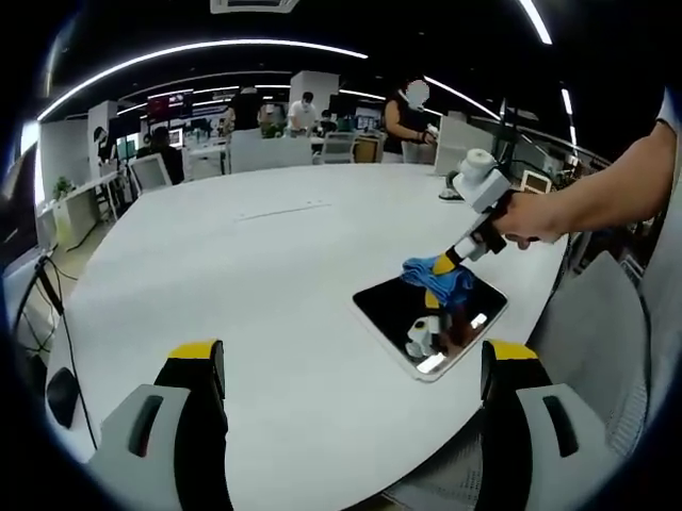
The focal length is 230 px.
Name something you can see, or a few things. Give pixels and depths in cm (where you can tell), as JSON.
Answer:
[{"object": "dark rectangular mirror", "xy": [429, 324]}, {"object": "blue cleaning cloth", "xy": [441, 279], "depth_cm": 32.8}, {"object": "grey chair", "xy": [597, 351]}, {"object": "white table", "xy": [245, 289], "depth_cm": 33.0}]

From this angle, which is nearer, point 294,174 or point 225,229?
point 225,229

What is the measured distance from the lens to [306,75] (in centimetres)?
369.0

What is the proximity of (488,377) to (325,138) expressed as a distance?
2.911m

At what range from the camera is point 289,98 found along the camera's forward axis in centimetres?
412.3

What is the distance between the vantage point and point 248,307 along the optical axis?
29.8 cm

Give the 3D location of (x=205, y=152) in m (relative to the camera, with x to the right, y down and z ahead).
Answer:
(-1.684, -1.166, 2.033)

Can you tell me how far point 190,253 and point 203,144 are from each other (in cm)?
454.2

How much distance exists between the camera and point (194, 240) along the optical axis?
1.484 feet

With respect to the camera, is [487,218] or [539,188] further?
[539,188]

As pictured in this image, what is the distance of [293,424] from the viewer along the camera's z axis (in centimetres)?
16.7

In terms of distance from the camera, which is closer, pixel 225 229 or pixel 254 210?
pixel 225 229

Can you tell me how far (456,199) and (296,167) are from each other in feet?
2.794

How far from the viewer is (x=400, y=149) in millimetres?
1573

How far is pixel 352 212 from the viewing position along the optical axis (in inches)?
24.65

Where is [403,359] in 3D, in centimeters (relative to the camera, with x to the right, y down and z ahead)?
(6.2, 12.4, 23.9)

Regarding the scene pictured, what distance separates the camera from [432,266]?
1.156 ft

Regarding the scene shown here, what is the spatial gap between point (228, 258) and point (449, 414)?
0.441 metres
